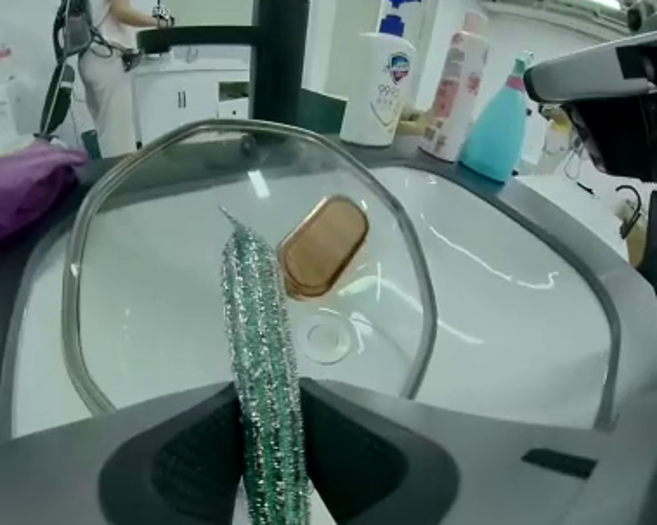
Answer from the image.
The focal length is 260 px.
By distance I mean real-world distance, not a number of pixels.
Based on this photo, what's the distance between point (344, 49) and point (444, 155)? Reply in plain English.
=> roughly 3.07 meters
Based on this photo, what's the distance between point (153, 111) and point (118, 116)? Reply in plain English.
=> roughly 0.27 meters
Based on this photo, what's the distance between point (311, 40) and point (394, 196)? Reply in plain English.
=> roughly 2.95 meters
